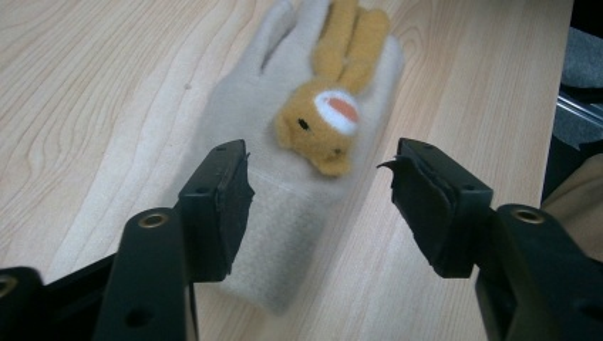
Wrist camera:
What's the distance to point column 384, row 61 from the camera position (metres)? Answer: 0.199
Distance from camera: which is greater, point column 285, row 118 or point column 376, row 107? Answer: point column 376, row 107
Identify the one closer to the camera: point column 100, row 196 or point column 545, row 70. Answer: point column 100, row 196
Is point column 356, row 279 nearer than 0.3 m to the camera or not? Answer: Yep.
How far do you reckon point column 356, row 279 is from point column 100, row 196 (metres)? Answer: 0.144
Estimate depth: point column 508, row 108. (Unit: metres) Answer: 0.219
